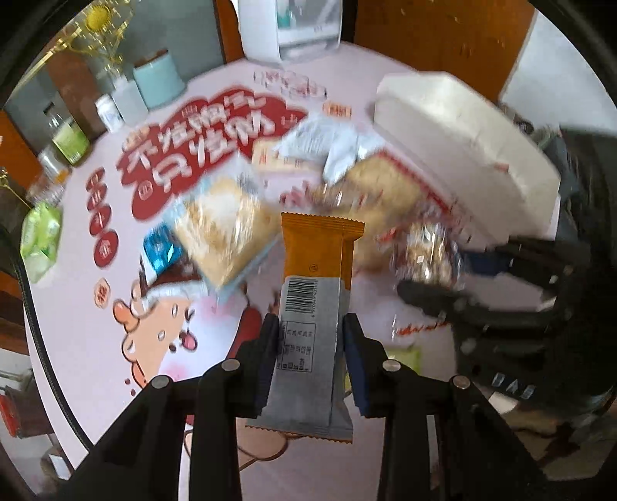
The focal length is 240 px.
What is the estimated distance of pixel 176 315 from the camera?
8.96 inches

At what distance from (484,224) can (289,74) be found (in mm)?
510

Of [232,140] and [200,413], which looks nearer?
[200,413]

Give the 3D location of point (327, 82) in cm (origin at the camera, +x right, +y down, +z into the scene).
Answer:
(4.7, -39.7, 41.5)

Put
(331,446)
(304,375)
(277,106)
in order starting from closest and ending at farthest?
1. (304,375)
2. (331,446)
3. (277,106)

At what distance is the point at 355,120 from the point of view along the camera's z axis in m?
0.355

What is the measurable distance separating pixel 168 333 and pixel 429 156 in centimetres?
40.3

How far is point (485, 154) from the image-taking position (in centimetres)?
34.4

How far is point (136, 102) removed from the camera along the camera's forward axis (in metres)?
0.340

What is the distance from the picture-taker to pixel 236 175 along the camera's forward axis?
0.890 ft

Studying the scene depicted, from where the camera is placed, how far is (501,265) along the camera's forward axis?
0.126m

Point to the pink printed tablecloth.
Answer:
(96,347)

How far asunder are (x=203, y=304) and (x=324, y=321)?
169 millimetres

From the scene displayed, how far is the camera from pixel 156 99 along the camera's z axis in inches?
14.57

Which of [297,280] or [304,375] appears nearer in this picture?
[304,375]

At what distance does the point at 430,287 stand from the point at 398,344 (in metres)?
0.121

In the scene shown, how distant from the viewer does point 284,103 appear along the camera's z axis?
0.373m

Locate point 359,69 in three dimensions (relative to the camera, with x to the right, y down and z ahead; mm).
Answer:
(140, -505, 460)
